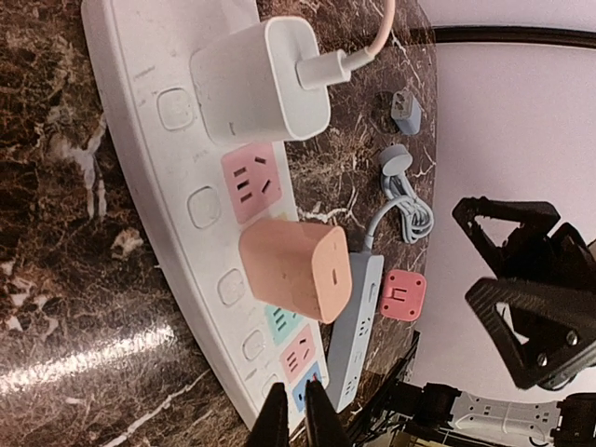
How much farther from the viewer is point (342, 164) than the pink plug at (298, 270) in inches?
Answer:
About 6.0 inches further away.
farther from camera: point (454, 299) or point (319, 426)?
Answer:
Point (454, 299) is the more distant one.
Work out how far point (454, 116) is from the camera's viewpoint. I need it in inches.
Answer:
24.7 inches from the camera.
How far off is point (171, 79) from whoever took this picture in inches?
Answer:
I'd estimate 4.1 inches.
Let me know the depth of point (312, 99). I need it in inches.
Answer:
Close to 4.1 inches.
